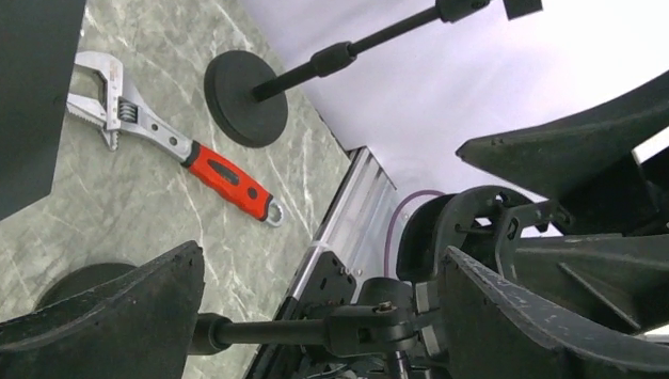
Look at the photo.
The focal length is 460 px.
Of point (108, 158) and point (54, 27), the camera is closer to point (54, 27).
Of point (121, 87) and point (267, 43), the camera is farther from point (267, 43).
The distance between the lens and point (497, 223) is 21.0cm.
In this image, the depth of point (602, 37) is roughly 48.2cm.
